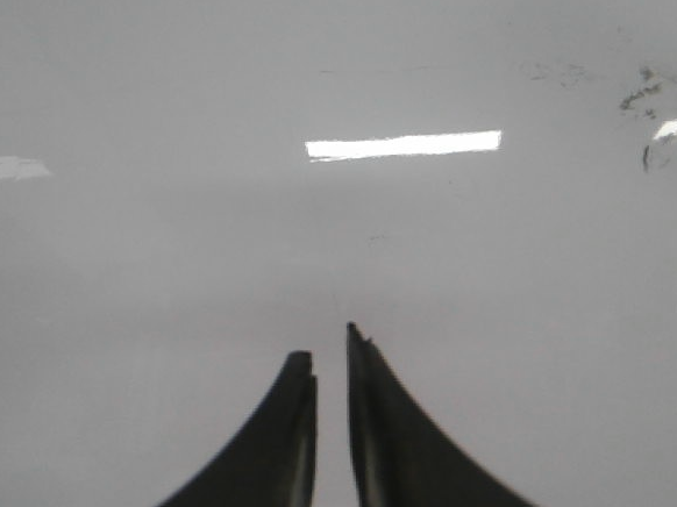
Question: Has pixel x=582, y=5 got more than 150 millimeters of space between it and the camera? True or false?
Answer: True

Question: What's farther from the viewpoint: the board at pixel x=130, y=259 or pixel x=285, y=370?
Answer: The board at pixel x=130, y=259

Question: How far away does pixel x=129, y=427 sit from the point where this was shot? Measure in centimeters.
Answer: Roughly 36.8 centimeters

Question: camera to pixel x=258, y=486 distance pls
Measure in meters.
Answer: Roughly 0.070 meters

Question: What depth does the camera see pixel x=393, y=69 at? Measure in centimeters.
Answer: Roughly 33.4 centimeters

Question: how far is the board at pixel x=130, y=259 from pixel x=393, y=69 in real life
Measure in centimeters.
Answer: Roughly 19.8 centimeters

